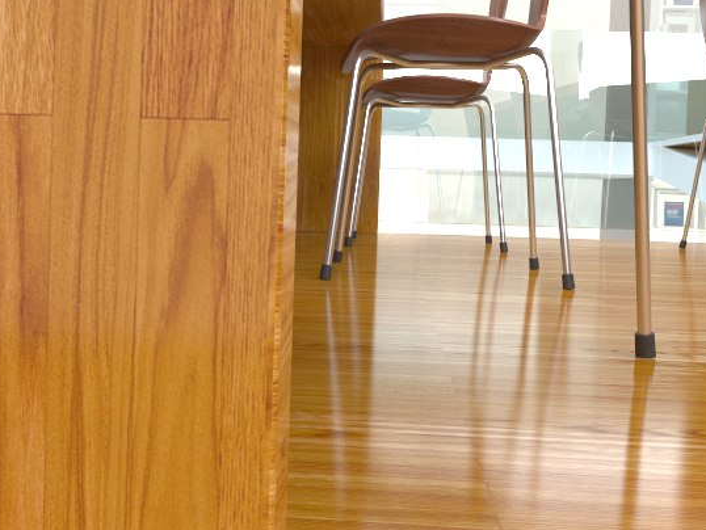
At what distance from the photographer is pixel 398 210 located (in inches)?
141

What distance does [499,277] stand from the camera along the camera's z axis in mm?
1930

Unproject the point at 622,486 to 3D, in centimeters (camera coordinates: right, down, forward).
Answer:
(13, 11, 59)

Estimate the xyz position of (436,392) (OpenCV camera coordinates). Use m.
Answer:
(0.06, 0.09, 0.83)

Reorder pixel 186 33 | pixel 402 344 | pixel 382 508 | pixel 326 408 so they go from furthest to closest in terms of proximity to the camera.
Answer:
pixel 402 344
pixel 326 408
pixel 382 508
pixel 186 33

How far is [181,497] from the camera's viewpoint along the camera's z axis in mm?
315

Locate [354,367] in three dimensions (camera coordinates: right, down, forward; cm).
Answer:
(0, 8, 92)

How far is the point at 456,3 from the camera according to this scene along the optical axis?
11.6ft

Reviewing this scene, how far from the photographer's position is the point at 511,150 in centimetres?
358

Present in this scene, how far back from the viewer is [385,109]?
355 cm

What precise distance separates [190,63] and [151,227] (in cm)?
5

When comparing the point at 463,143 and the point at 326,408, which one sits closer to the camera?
the point at 326,408

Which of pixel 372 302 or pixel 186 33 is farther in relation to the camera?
pixel 372 302

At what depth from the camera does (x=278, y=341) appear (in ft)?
1.03

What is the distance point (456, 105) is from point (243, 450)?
8.55 feet

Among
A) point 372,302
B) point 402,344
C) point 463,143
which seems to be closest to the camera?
point 402,344

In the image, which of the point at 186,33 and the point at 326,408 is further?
the point at 326,408

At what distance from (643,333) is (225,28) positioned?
0.80 meters

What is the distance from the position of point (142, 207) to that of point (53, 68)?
0.15 feet

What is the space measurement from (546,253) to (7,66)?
2453 millimetres

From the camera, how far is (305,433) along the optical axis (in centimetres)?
68

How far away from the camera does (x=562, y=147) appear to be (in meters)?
3.59

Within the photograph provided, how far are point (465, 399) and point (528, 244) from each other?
2.35 meters
